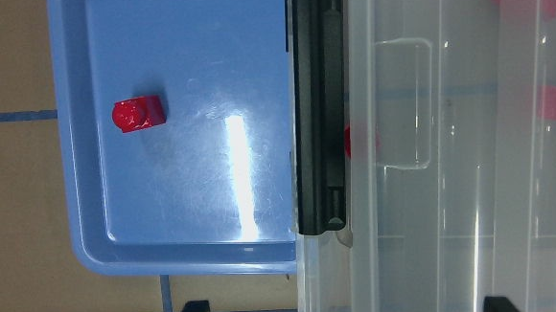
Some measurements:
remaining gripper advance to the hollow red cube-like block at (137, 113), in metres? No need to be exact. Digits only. 0.27
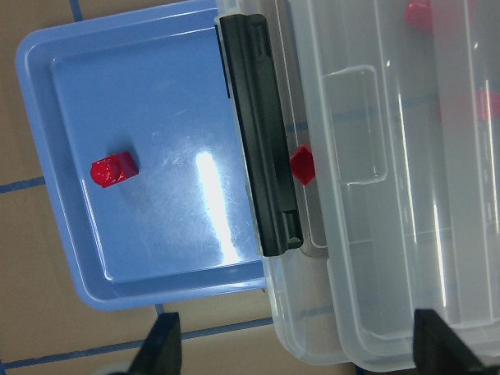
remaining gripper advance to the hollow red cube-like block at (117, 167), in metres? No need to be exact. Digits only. 0.27
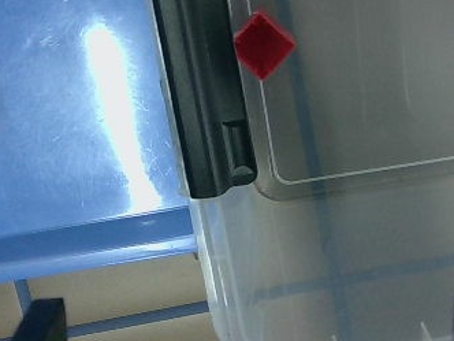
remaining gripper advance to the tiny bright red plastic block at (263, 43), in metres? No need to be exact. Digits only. 0.24
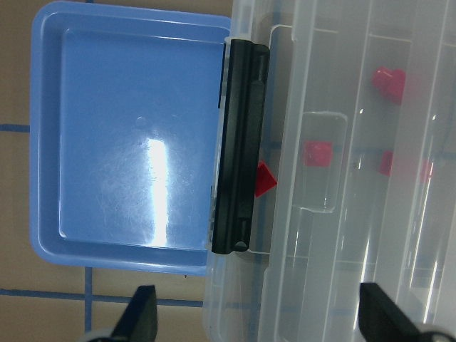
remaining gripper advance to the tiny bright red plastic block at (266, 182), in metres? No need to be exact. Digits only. 0.24
